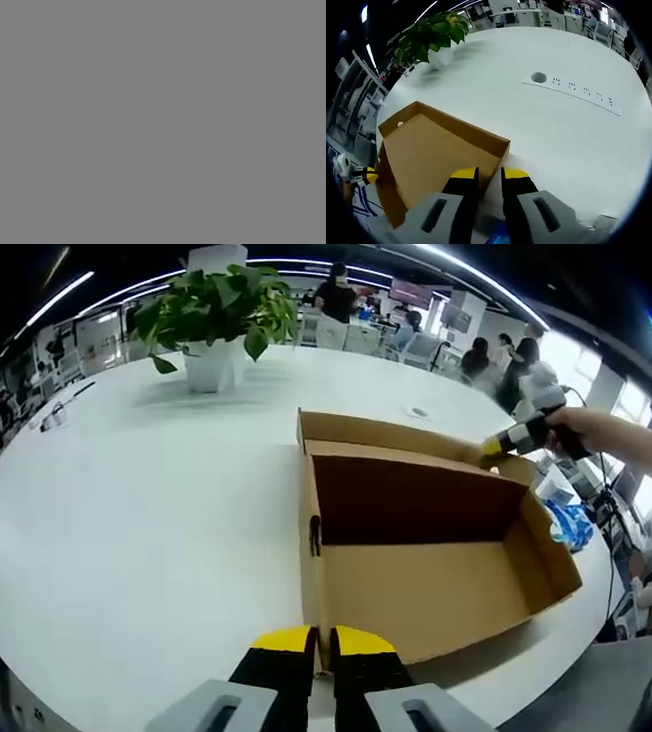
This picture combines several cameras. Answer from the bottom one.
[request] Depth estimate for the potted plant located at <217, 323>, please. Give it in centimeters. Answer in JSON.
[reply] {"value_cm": 33.0}
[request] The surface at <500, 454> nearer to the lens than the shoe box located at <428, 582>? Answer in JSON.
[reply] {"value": false}
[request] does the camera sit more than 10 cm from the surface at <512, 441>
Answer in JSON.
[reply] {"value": true}
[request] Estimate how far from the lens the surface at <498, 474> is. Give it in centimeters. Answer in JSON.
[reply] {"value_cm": 30.1}
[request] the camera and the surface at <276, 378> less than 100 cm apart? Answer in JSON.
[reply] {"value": true}
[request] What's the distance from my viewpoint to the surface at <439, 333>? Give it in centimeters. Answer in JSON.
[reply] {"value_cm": 272.5}
